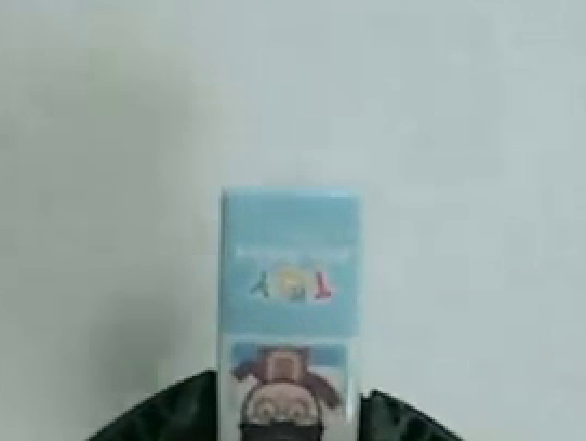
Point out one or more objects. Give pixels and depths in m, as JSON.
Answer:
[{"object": "small light-blue eraser", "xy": [293, 279], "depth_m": 0.125}]

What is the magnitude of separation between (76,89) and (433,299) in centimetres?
7.3

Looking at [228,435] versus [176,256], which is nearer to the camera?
[228,435]

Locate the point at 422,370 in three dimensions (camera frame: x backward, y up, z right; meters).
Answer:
(-0.179, -0.028, 0.024)

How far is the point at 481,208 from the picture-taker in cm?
17.6

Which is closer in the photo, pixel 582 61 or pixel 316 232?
pixel 316 232

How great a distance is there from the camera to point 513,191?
176 millimetres

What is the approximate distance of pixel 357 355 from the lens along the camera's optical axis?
12.5 cm

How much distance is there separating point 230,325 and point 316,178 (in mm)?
55

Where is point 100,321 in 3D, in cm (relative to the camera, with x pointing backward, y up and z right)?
(-17.0, -1.8, -3.4)

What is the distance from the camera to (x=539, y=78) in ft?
0.572

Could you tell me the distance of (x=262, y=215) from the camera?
125 millimetres

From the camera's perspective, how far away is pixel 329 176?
17.3cm

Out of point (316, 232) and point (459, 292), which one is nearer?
point (316, 232)

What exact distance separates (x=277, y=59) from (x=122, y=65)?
0.026 m

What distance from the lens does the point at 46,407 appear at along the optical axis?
17.1 cm

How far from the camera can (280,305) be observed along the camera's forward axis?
125 mm

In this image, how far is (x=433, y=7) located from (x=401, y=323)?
56 mm
